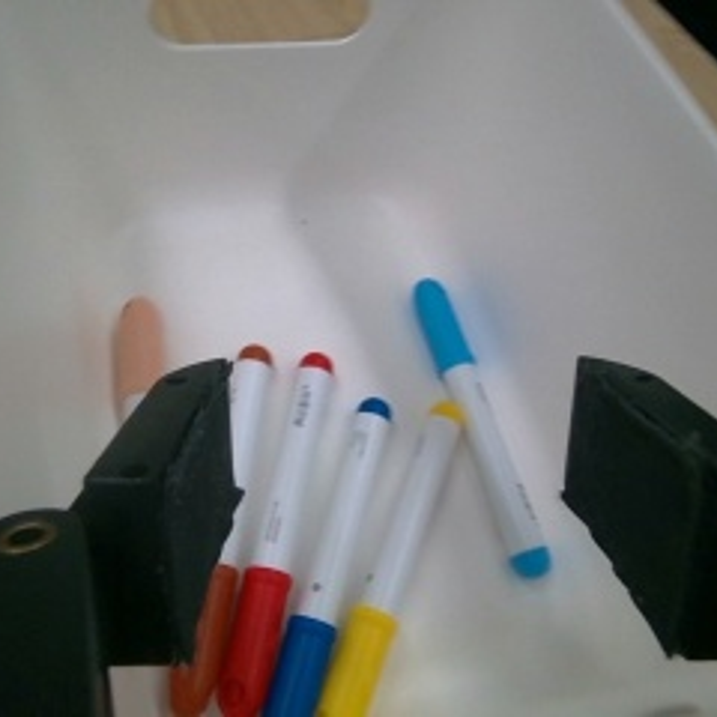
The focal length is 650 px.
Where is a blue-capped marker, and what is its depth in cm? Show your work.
Position in the image: (446, 339)
Edge pixels: (425, 279), (536, 576)
Size in the image = sqrt((536 - 425)^2 + (576 - 279)^2) = 317 px
Real size: about 13.1 cm
Depth = focal length * real size / size in the image = 650 * 13.1 / 317 = 26.9 cm
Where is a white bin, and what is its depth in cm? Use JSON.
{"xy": [479, 147], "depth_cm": 26.9}
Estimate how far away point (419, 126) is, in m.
0.285
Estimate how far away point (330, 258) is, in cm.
30.7
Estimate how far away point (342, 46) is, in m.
0.259
